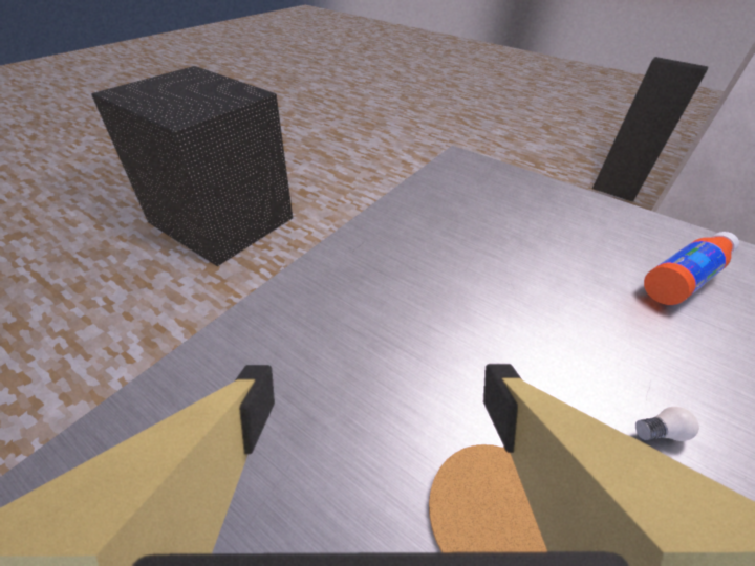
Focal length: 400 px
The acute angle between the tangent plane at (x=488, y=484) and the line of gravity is 90 degrees.
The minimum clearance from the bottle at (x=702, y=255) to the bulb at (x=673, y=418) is 5.9 inches.
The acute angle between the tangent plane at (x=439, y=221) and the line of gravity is 90 degrees.
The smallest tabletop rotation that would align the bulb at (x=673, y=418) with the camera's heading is 77 degrees.
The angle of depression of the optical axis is 44 degrees.
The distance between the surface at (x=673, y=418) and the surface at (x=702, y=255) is 9.0 inches.
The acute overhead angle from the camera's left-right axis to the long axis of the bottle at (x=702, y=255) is 35 degrees.
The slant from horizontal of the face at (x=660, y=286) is 90 degrees.
